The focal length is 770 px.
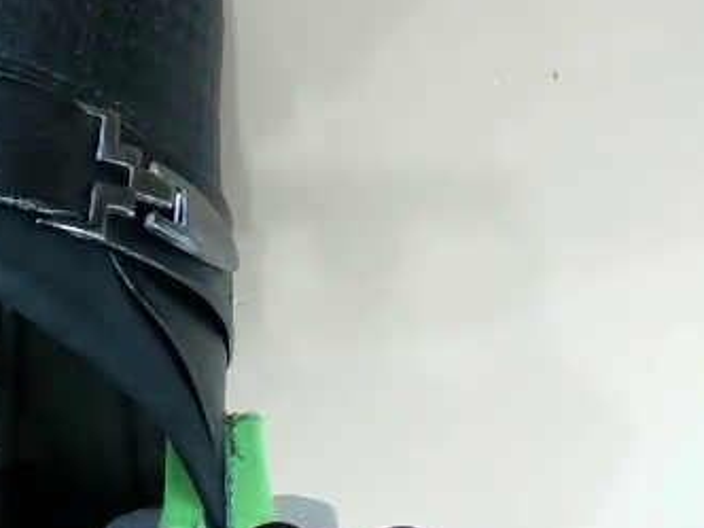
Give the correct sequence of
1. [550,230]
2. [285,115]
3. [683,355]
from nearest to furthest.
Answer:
[285,115] → [550,230] → [683,355]

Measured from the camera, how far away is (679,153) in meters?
0.216

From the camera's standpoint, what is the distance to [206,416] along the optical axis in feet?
0.360

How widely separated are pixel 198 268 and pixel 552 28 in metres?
0.129

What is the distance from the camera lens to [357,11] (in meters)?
0.189

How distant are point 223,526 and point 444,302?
119 mm

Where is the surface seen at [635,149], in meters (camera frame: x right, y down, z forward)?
(0.082, -0.031, 0.213)

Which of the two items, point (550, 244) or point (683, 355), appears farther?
point (683, 355)

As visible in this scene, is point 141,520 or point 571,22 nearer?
point 141,520

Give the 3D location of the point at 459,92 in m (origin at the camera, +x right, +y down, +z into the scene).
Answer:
(0.029, -0.044, 0.199)

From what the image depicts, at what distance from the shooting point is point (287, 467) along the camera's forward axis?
0.225m

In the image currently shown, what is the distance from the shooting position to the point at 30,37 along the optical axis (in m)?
0.101

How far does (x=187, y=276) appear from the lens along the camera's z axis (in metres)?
0.114

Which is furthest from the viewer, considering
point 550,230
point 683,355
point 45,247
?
point 683,355

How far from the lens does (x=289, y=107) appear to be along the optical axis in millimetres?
193

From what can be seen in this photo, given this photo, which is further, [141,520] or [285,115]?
[285,115]

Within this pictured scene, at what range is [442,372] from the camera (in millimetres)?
223

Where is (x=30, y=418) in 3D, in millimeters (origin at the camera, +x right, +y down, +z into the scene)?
(-57, 29, 129)

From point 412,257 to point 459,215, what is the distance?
0.017 m

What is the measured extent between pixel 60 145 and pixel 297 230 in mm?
108

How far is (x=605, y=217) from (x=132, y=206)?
153 millimetres

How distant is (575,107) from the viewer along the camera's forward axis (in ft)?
0.675
